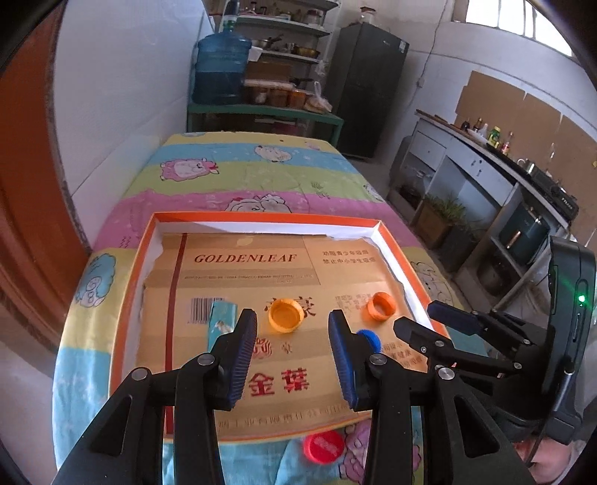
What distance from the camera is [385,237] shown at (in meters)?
0.299

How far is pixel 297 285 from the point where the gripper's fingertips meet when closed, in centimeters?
10.5

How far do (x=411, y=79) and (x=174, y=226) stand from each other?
8.559 feet

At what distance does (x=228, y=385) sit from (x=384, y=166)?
2.623 m

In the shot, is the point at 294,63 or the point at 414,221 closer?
the point at 414,221

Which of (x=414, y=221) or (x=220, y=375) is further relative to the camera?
(x=414, y=221)

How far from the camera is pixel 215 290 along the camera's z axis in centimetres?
21.1

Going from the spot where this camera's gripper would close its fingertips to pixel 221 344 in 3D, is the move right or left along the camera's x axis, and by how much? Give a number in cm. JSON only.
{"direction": "left", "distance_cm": 3.0}

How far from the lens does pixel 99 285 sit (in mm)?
180

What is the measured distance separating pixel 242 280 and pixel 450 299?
0.286m

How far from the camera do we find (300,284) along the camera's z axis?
0.779ft

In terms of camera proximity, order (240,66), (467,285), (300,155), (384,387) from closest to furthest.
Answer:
(384,387)
(300,155)
(240,66)
(467,285)

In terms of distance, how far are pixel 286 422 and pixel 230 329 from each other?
0.289 feet

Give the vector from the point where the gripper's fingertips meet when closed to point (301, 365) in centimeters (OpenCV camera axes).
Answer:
(0.6, 5.8, 4.9)

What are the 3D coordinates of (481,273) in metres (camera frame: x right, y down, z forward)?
(1.068, 0.102, 0.996)

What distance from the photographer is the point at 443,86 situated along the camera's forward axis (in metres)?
1.325

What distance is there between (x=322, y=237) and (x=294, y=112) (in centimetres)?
99.1

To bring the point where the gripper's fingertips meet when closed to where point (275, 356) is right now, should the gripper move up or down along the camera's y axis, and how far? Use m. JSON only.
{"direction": "down", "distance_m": 0.049}

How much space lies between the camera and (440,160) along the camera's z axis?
1.136 meters

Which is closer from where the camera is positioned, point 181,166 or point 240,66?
point 181,166

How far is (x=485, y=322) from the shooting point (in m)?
0.142

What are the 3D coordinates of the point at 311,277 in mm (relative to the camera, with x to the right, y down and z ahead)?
(19, 23, 247)

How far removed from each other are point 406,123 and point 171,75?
220.2cm

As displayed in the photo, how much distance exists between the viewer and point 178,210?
0.957 feet

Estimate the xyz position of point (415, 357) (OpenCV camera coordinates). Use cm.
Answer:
(12.8, 10.7, 20.1)

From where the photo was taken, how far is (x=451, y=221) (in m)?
1.143

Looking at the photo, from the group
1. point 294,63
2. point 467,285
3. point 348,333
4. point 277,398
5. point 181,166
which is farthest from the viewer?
point 294,63
